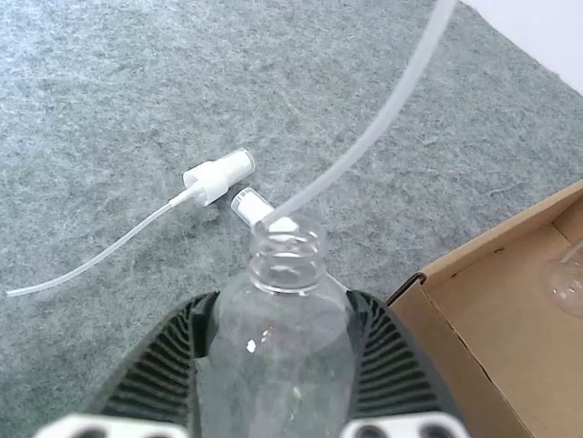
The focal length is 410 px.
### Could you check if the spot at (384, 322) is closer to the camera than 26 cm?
yes

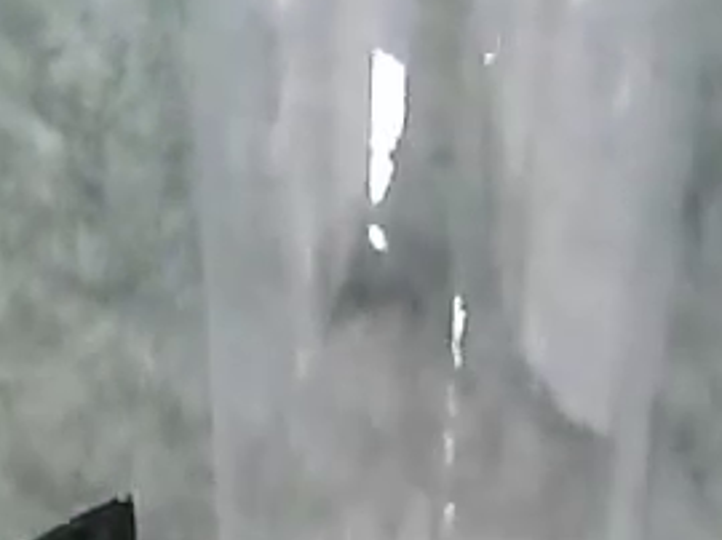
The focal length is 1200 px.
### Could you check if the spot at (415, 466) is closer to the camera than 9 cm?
no

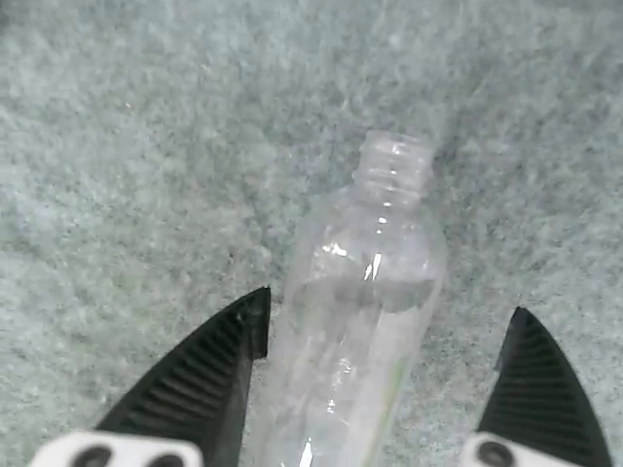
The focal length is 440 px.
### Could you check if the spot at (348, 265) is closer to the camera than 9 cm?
no

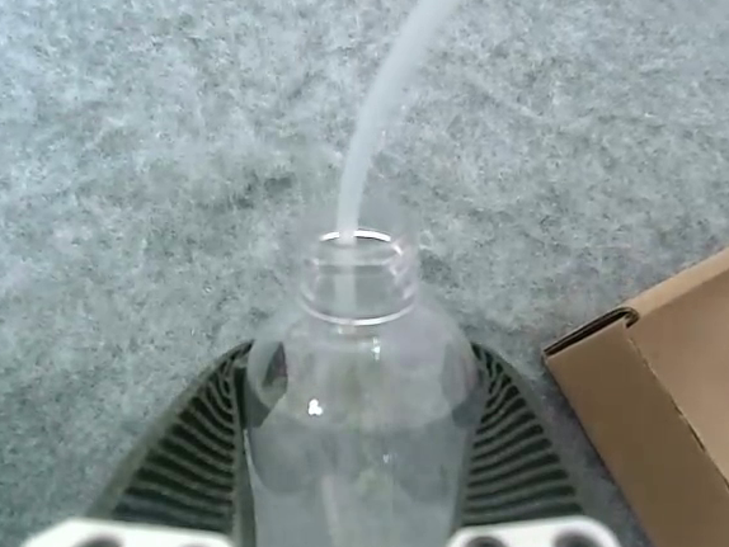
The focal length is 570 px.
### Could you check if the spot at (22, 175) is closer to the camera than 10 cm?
no

